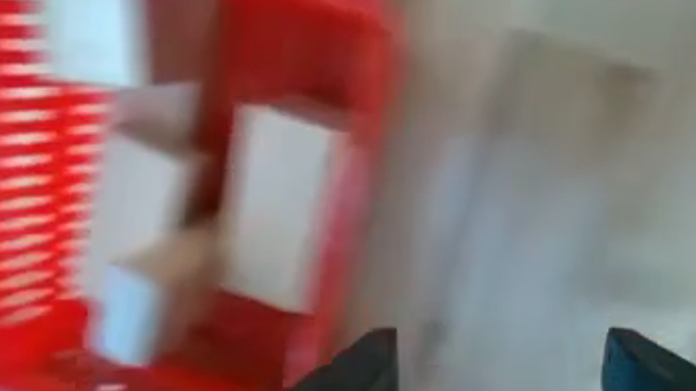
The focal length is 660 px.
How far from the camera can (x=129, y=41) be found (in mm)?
186

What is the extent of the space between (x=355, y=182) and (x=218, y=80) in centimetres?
7.4

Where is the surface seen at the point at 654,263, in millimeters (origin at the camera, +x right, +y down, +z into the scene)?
(99, 22, 201)

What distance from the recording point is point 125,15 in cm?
18.5

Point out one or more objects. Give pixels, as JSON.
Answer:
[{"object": "red bin", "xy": [334, 27]}]

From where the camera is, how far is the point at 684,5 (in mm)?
181

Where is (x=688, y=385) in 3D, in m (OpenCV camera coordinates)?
(0.043, 0.024, 0.076)

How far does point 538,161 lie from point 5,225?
165 mm

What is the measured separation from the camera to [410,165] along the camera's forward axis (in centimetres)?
22.0

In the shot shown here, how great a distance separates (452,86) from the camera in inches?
8.22

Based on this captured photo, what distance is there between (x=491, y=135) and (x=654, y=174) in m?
0.05

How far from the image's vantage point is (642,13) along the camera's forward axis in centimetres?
18.5

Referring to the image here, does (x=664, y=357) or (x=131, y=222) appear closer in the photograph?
(x=664, y=357)

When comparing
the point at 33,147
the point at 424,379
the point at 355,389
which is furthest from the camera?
the point at 424,379

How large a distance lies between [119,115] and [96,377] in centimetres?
9.0

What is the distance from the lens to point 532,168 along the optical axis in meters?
0.21

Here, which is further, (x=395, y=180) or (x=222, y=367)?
(x=222, y=367)

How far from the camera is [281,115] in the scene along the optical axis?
195 millimetres
